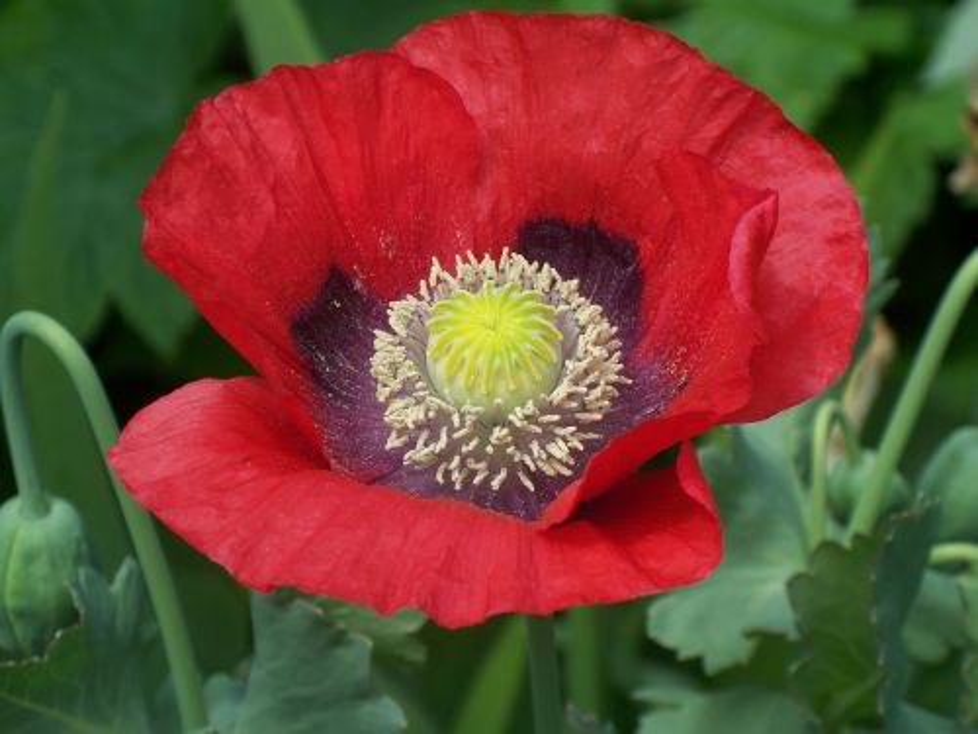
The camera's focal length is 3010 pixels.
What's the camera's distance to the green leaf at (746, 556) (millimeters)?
Approximately 477 mm.
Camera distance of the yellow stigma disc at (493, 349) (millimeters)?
Approximately 444 mm.
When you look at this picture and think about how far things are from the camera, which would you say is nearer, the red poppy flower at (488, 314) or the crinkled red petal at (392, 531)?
The crinkled red petal.
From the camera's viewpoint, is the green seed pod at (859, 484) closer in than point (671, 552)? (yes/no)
No.
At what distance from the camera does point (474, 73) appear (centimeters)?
Approximately 44.0 cm.
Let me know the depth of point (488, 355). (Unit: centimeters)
Approximately 44.4 cm.
